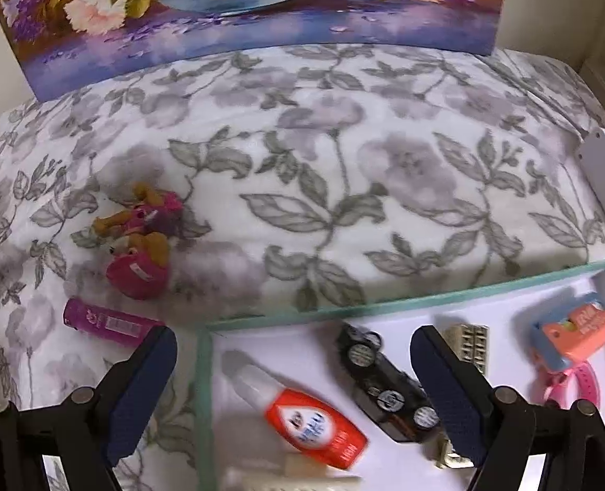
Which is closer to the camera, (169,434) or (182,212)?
(169,434)

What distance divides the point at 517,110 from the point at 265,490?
34.9cm

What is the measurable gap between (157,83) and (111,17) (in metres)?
0.10

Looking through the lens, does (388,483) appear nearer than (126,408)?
No

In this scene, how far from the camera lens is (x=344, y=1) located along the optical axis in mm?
244

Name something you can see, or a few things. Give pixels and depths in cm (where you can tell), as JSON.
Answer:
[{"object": "black toy car", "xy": [383, 384], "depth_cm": 13.1}, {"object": "flower-patterned cloth", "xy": [344, 175], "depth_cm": 21.4}, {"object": "red-and-white bottle", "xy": [320, 427], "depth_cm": 13.3}, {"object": "box", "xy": [412, 298]}, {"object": "magenta tube", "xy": [106, 320], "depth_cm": 16.8}]

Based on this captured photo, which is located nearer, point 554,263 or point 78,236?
point 554,263

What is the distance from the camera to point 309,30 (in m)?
0.27

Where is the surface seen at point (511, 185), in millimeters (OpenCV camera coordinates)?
(161, -45, 207)

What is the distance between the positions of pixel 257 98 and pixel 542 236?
9.98 inches

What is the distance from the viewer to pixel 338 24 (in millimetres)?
265

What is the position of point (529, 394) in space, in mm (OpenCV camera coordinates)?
(141, 92, 146)

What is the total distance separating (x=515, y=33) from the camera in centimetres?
29.6

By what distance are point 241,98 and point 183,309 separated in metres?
0.18

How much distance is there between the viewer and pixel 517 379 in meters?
0.15

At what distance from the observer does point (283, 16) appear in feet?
0.85

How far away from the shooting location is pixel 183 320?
0.18 meters

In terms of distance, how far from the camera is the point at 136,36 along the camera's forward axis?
0.842 ft
